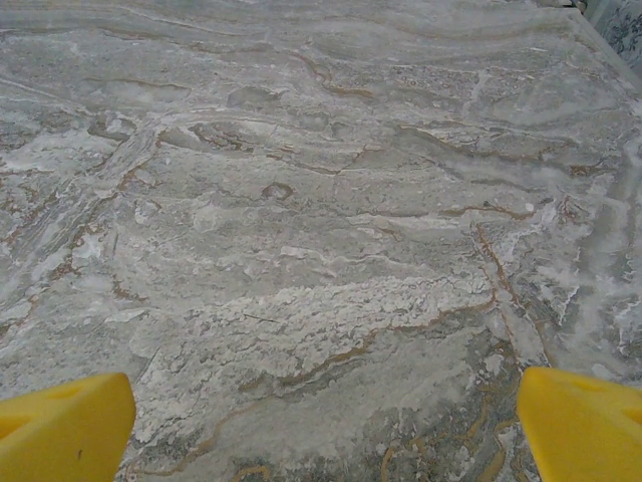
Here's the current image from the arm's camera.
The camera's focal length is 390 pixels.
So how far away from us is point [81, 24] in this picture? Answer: Looking through the camera, point [81, 24] is about 11 in away.
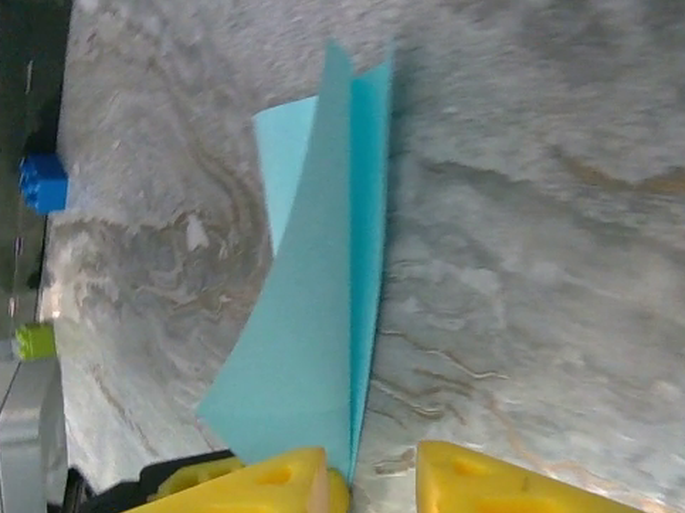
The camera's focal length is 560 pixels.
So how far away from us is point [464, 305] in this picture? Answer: Looking through the camera, point [464, 305] is about 6 in away.
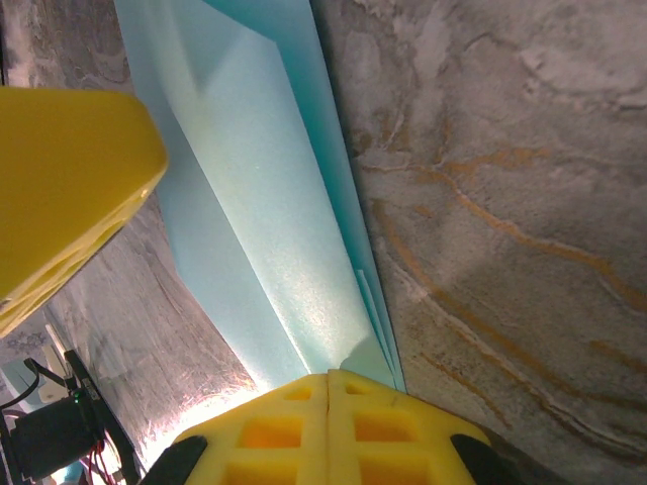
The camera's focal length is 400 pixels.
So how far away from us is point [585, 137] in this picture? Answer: Looking through the camera, point [585, 137] is about 2 in away.
